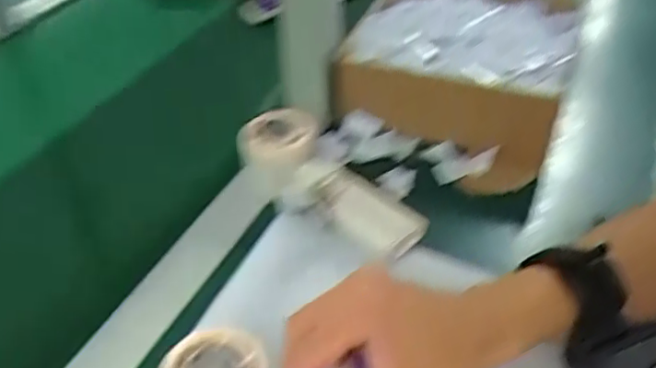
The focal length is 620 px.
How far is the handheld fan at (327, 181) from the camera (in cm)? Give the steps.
Opposite edges: (250, 120), (400, 256)
Real span ≈ 16.5 cm
Span in the image = √((400 - 250)² + (256 - 120)²) = 202 px
Depth = focal length × real span / span in the image = 620 × 16.5 / 202 = 50.6 cm
